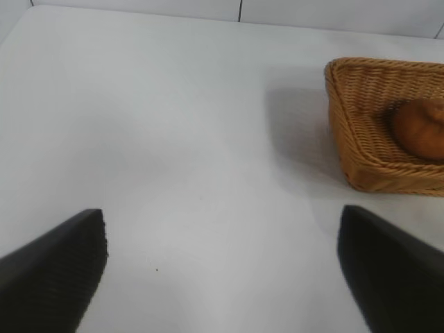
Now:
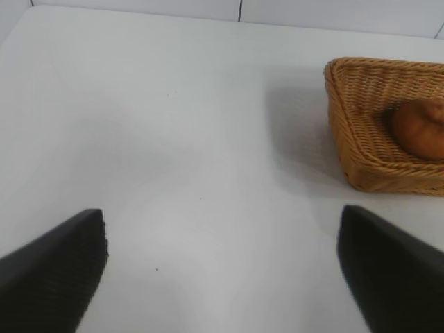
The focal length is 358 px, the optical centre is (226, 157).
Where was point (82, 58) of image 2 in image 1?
[82, 58]
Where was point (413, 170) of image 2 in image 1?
[414, 170]
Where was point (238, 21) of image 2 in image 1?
[238, 21]
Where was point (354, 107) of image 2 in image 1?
[354, 108]
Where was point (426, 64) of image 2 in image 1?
[426, 65]
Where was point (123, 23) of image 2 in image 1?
[123, 23]
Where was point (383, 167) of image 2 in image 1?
[383, 167]
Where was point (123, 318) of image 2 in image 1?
[122, 318]
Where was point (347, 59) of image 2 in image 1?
[347, 59]
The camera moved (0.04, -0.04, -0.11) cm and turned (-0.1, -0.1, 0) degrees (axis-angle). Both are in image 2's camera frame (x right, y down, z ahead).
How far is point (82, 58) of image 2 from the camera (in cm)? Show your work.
Match in image 1: (82, 58)
Lens distortion: small
With the camera's turn undone = (82, 58) rotated by (0.1, 0.1, 0) degrees = (83, 57)
Disparity in x = 83 − 82 = 1 px, too small to triangulate
Estimated depth ≈ 57.6 cm
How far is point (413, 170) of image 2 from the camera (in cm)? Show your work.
Match in image 1: (414, 170)
Lens distortion: small
With the camera's turn undone = (414, 170) rotated by (0.1, 0.1, 0) degrees = (415, 169)
Disparity in x = 415 − 413 = 2 px, too small to triangulate
Estimated depth ≈ 35.9 cm
